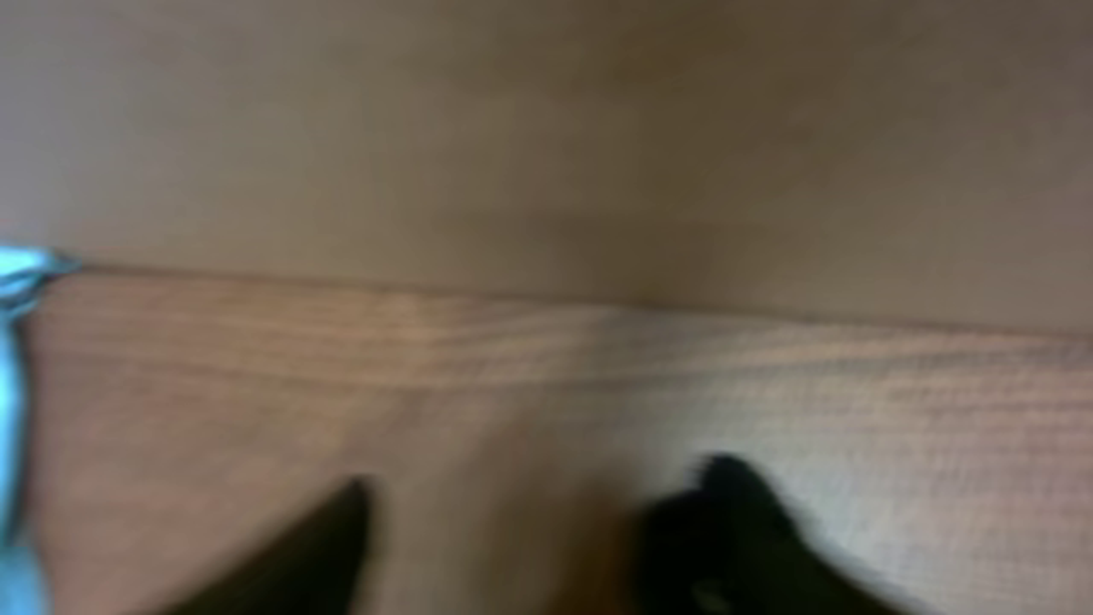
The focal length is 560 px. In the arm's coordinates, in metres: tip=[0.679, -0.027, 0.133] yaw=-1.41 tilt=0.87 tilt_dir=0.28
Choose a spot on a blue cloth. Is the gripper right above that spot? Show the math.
Blue cloth: at (31, 265)
Where the gripper would land: (592, 530)
Gap right in the picture ≈ -0.278 m
Gap up in the picture ≈ 0.121 m
Picture right, in the arm's axes = (cos(yaw), sin(yaw)) = (cos(-1.41), sin(-1.41)) = (0.160, -0.987)
Picture up, in the arm's axes = (-sin(yaw), cos(yaw)) = (0.987, 0.160)
Move = gap right · picture right + gap up · picture up = -0.278 · (0.160, -0.987) + 0.121 · (0.987, 0.160) = (0.075, 0.294) m
Target = tip + move = (0.679, -0.027) + (0.075, 0.294) = (0.754, 0.267) m
Distance to move = √(0.075² + 0.294²) = 0.303 m
Lined up (within 0.02 m)? 0.303 ≥ 0.02, so no
